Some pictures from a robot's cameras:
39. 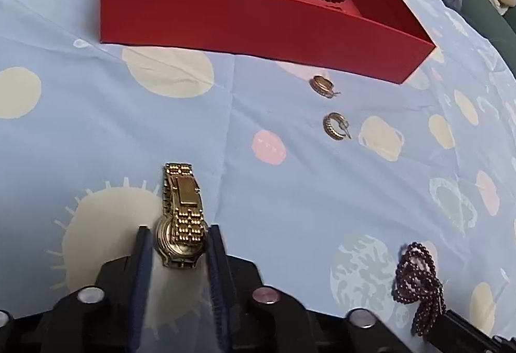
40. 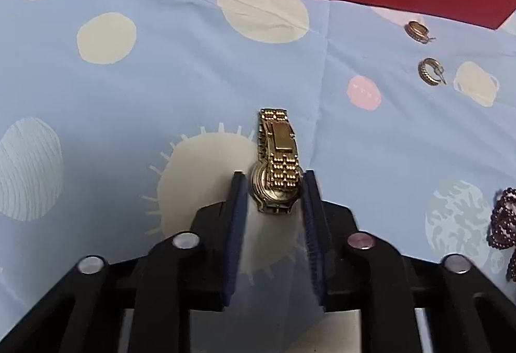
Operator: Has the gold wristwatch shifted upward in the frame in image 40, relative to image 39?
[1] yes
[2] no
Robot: [1]
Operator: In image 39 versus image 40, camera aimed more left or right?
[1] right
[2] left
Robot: [1]
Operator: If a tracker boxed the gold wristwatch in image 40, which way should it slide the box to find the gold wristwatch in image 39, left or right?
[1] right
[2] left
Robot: [2]
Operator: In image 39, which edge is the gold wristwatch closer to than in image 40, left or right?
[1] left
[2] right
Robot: [1]
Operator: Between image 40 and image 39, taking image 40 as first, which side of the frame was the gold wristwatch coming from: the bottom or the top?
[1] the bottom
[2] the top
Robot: [2]
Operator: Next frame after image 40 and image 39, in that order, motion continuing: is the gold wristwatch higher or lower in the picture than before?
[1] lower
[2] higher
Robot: [1]
